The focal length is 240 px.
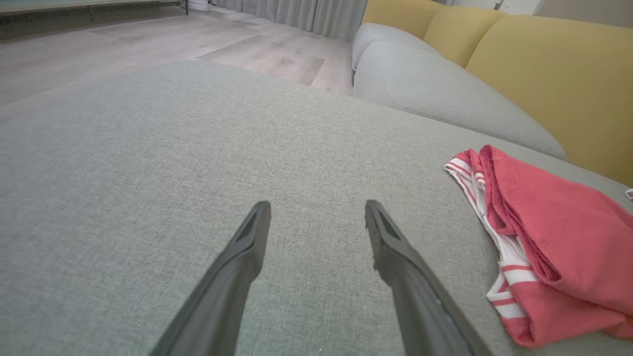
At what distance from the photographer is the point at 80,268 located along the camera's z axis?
12.9cm

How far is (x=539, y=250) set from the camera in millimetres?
162

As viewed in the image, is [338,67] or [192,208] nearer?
[192,208]

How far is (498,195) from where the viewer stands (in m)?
0.21

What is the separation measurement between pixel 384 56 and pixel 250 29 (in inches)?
81.05

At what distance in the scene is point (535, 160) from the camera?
0.37 meters

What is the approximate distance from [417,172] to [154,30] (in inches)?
89.08

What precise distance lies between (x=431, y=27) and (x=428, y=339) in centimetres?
282.6

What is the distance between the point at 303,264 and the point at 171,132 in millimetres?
176

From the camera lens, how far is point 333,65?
209.1 centimetres

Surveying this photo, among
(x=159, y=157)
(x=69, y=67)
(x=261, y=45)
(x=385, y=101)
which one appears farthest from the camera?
(x=261, y=45)

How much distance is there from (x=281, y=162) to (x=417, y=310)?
17.7cm

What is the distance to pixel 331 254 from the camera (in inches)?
6.48

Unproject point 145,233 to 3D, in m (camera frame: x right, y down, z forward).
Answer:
(-0.108, 0.028, 0.150)

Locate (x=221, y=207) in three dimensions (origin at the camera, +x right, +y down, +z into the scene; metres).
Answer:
(-0.068, 0.013, 0.173)

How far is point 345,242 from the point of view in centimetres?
17.4

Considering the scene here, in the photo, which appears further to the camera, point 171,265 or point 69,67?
point 69,67

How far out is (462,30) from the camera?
154.9cm

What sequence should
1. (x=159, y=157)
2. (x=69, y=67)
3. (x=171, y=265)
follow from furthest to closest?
(x=69, y=67) > (x=159, y=157) > (x=171, y=265)

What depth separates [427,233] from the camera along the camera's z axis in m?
0.19

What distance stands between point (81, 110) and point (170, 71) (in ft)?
0.50

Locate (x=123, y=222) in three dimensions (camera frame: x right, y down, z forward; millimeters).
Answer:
(-124, 22, 151)
